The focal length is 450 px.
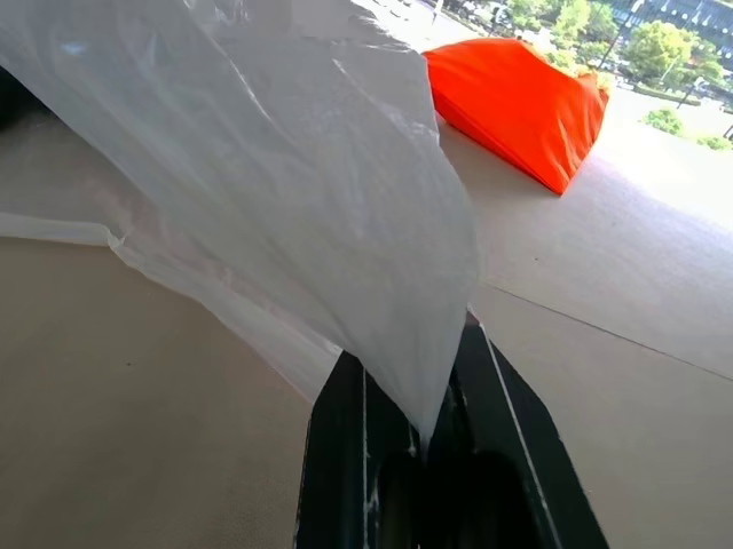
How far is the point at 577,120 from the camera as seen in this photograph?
0.321 m

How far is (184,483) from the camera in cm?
10.4

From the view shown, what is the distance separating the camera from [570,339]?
7.18 inches

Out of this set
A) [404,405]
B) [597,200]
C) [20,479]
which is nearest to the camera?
[404,405]

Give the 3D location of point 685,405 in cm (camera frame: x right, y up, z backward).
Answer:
(12.5, -5.1, -16.9)

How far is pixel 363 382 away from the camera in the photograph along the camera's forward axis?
2.54 inches

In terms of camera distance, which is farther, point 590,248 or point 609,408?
point 590,248

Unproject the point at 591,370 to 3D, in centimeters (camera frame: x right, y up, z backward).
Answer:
(9.0, -3.8, -17.2)

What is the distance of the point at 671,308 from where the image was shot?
8.55 inches

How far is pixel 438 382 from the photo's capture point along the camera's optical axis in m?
0.063

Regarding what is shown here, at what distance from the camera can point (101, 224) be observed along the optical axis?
0.143m

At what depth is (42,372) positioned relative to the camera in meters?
0.116

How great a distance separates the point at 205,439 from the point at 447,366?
2.97 inches

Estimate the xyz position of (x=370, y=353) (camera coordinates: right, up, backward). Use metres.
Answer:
(0.002, -0.013, -0.069)

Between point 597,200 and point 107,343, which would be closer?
point 107,343

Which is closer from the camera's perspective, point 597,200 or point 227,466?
point 227,466

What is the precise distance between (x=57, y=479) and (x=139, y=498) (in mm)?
18

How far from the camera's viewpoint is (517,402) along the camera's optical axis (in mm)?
61

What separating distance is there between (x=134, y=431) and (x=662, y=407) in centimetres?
17.8

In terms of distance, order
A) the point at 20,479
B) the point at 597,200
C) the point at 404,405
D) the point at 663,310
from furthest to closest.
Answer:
the point at 597,200 > the point at 663,310 > the point at 20,479 > the point at 404,405

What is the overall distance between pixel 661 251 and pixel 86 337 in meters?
0.291

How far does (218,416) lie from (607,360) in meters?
0.150

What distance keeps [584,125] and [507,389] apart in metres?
0.324
